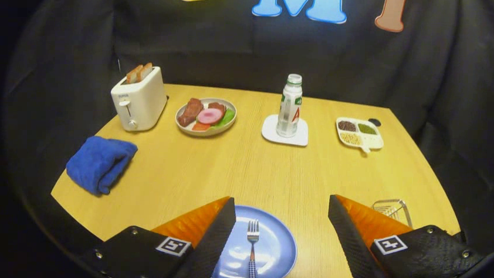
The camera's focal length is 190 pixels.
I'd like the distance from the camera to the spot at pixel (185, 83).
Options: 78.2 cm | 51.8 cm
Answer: 78.2 cm
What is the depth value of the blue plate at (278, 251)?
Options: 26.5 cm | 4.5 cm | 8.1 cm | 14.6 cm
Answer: 26.5 cm
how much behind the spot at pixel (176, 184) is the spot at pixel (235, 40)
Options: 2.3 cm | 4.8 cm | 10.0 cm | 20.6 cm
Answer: 20.6 cm
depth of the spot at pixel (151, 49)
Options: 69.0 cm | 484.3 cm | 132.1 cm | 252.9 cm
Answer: 69.0 cm
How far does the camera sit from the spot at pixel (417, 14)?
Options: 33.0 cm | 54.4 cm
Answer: 33.0 cm
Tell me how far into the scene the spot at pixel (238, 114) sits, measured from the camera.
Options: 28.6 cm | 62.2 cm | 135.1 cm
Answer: 62.2 cm
